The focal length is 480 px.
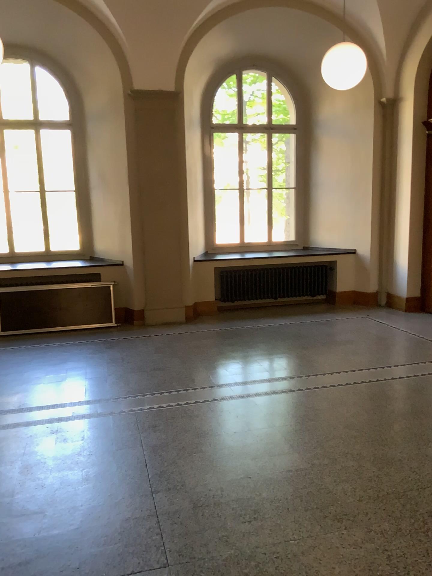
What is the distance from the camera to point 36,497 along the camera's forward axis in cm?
278

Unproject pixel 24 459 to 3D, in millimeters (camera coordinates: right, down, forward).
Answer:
(-1277, 1190, 3213)

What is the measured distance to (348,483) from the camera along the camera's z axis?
2.83 metres

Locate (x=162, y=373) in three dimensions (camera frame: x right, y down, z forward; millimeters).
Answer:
(-540, 934, 4871)

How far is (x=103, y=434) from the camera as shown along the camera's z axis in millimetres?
3539

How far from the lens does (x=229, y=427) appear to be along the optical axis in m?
3.60

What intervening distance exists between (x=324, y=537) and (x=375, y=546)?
24cm

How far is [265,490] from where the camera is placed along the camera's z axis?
2.78 m

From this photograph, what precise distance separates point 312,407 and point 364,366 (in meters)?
1.17

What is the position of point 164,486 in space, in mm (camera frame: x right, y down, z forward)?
(-303, 1217, 2852)

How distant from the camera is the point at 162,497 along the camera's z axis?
2.74 m

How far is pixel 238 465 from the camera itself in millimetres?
3051

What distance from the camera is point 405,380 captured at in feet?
14.5

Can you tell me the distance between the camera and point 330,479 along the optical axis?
288 cm

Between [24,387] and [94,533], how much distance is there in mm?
2364
